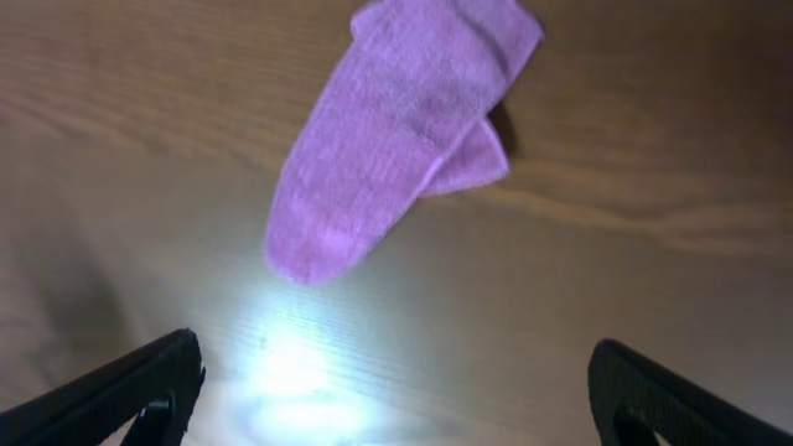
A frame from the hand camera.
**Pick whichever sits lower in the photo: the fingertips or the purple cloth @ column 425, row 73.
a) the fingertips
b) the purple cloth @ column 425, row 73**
a

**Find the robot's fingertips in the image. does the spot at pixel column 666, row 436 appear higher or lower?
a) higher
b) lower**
b

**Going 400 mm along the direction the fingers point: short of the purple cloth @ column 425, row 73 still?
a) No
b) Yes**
a

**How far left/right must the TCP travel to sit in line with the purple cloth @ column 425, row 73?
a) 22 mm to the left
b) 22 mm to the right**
b

